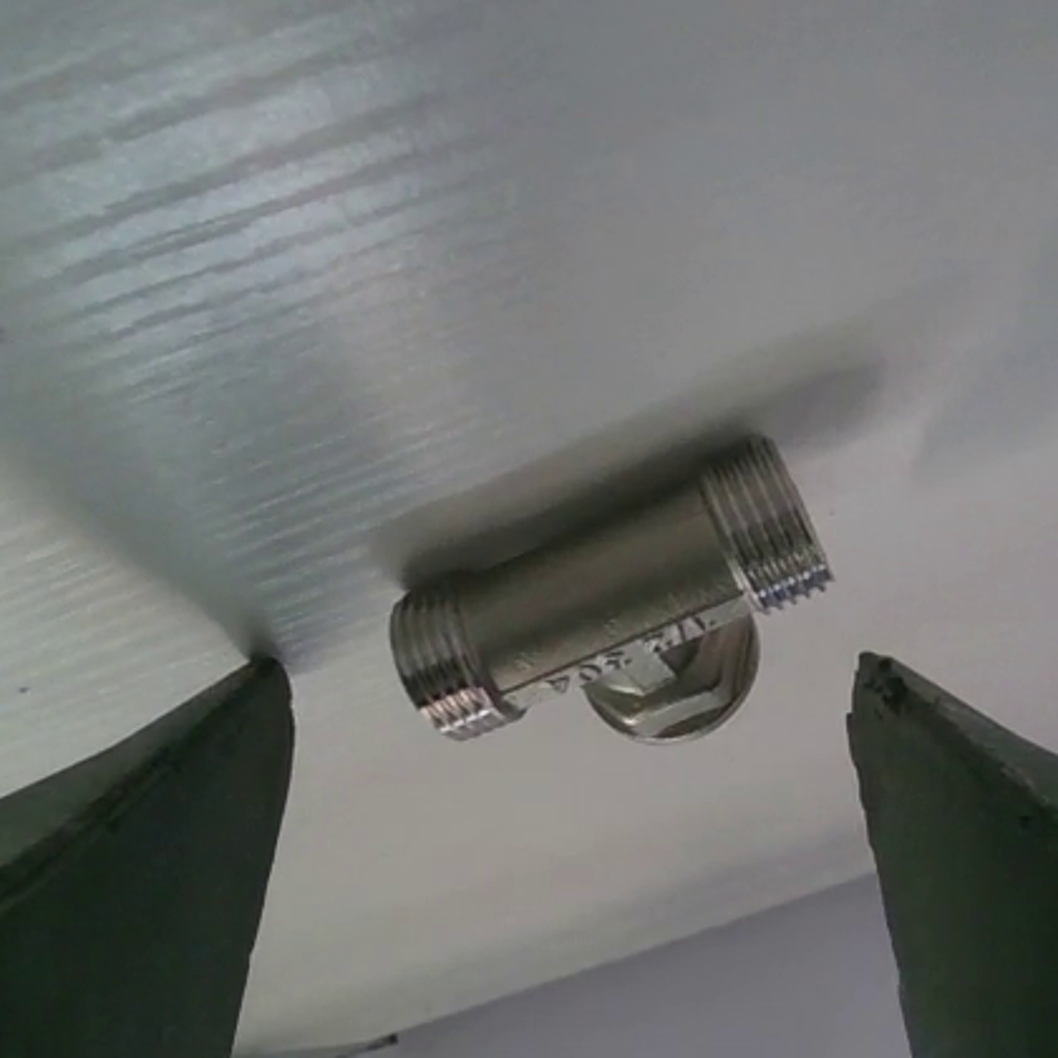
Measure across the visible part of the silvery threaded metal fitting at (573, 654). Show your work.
Real size ≈ 5.3 cm
Edges: (429, 719), (820, 544)
Apparent size = √((820 − 429)² + (719 − 544)²) = 428 px
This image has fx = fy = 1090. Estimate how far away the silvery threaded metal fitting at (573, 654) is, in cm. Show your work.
Distance from the camera = focal length × real size / apparent size = 1090 × 5.3 / 428 = 13.5 cm
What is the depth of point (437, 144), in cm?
7.7
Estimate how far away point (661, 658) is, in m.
0.138
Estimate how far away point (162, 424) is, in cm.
9.5
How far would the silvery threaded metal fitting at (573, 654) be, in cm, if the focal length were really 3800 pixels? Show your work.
Distance from the camera = focal length × real size / apparent size = 3800 × 5.3 / 428 = 47.1 cm
